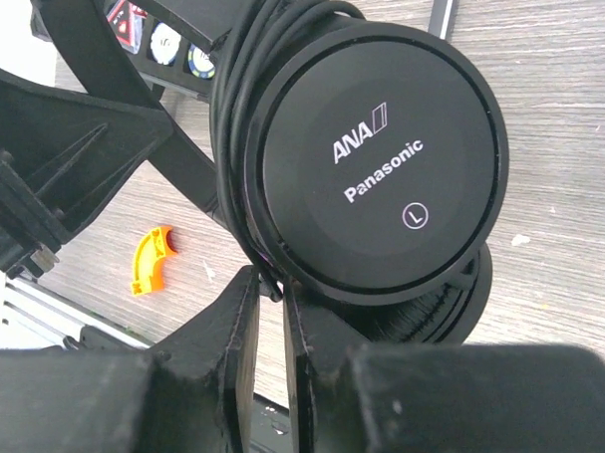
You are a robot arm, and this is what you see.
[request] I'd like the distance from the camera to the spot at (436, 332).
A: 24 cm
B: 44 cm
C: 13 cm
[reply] C
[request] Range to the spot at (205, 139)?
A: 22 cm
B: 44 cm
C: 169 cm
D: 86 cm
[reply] B
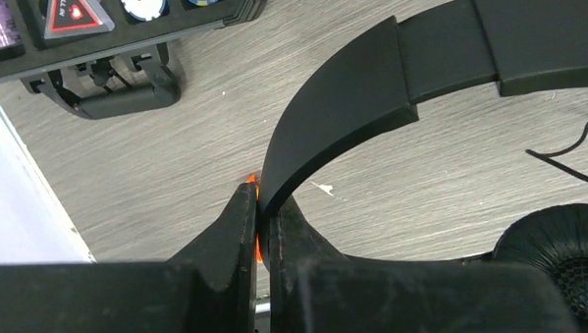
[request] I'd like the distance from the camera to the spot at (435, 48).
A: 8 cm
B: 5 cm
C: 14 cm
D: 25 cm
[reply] A
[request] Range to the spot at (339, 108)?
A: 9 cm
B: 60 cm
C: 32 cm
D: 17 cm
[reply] A
